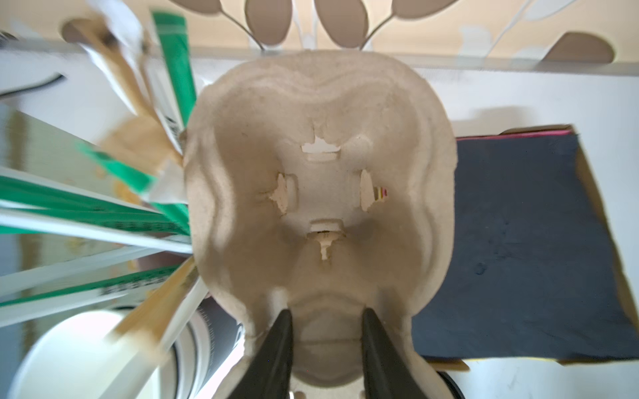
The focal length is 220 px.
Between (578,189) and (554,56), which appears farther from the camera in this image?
(554,56)

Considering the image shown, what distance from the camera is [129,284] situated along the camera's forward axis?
0.15 m

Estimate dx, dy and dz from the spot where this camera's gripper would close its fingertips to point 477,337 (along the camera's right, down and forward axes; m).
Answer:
(0.140, 0.068, 0.107)

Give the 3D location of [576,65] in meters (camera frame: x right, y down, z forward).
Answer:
(0.373, -0.179, 0.326)

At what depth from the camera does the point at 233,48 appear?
366mm

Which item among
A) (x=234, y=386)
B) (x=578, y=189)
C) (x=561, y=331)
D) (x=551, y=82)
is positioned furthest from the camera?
(x=551, y=82)

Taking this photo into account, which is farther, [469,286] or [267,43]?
[267,43]

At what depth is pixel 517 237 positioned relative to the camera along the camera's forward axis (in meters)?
0.22

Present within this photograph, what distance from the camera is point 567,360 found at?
0.19m

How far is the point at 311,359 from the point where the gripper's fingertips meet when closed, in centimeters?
1.4

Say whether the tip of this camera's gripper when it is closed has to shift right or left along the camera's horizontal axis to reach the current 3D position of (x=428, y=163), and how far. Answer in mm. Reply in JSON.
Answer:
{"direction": "right", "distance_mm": 37}

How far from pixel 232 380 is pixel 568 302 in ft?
0.94

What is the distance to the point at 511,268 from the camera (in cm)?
21.3

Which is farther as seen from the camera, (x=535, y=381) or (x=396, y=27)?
(x=396, y=27)

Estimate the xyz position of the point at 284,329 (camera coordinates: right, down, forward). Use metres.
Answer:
(-0.014, 0.044, 0.080)

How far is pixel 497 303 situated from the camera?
0.21 metres

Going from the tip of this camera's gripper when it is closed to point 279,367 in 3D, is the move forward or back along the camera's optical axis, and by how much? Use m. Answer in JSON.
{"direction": "back", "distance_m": 0.025}

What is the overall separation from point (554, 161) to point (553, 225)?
2.49 inches

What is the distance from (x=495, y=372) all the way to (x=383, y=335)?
10.38 inches

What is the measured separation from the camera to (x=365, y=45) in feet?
1.13

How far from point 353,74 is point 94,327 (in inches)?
7.75

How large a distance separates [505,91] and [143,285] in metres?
0.46

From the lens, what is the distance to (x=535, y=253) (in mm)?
213

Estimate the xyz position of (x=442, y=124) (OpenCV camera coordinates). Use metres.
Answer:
(0.042, -0.023, 0.078)

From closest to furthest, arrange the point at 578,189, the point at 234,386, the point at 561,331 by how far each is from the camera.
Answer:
the point at 234,386
the point at 561,331
the point at 578,189

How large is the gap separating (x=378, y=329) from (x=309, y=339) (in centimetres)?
2.6

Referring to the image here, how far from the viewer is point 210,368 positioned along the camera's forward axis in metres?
0.17
